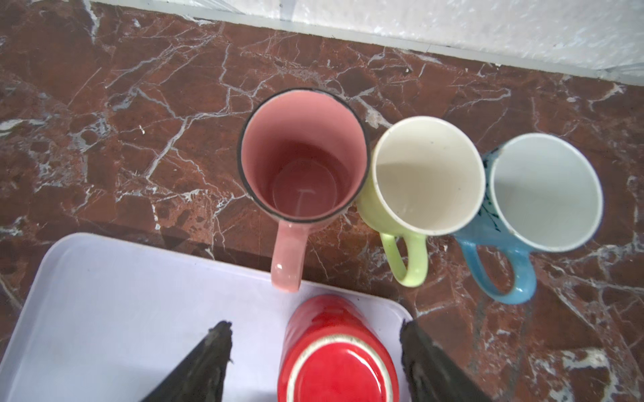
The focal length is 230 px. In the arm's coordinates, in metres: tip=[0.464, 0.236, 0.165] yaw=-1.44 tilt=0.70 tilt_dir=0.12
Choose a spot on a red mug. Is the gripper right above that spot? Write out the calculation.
Red mug: pixel (336, 366)
Where the gripper would land: (309, 287)
Offset right in the image ≈ 0.017 m
Offset up in the image ≈ -0.039 m
Image right, in the arm's axes = (cos(yaw), sin(yaw)) = (cos(-1.44), sin(-1.44)) = (0.130, -0.991)
Image up, in the arm's axes = (-sin(yaw), cos(yaw)) = (0.991, 0.130)
Move = offset right × image right + offset up × image up = 0.017 × (0.130, -0.991) + (-0.039) × (0.991, 0.130) = (-0.036, -0.022) m
Goal = tip + move = (0.464, 0.236) + (-0.036, -0.022) = (0.428, 0.214) m
Distance to move = √((-0.036)² + (-0.022)²) = 0.042 m
Lined up (within 0.02 m)? 0.042 ≥ 0.02, so no
